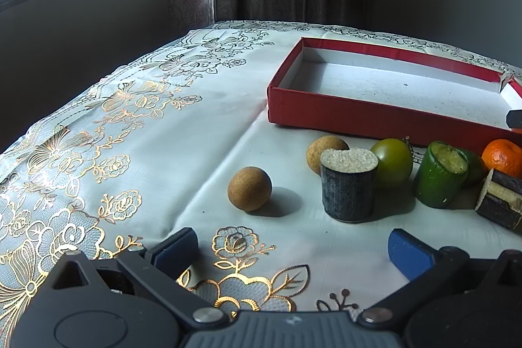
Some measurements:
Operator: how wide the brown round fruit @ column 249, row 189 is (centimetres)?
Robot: About 2.5 centimetres, judging by the image.
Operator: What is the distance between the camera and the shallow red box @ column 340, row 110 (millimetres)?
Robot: About 226 millimetres from the camera.
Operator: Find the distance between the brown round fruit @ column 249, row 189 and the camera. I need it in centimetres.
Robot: 16.3 centimetres, roughly.
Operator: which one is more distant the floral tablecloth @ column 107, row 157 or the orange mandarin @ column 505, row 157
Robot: The floral tablecloth.
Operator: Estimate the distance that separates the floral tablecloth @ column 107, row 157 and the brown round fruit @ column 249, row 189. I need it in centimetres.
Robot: ~14.2 centimetres
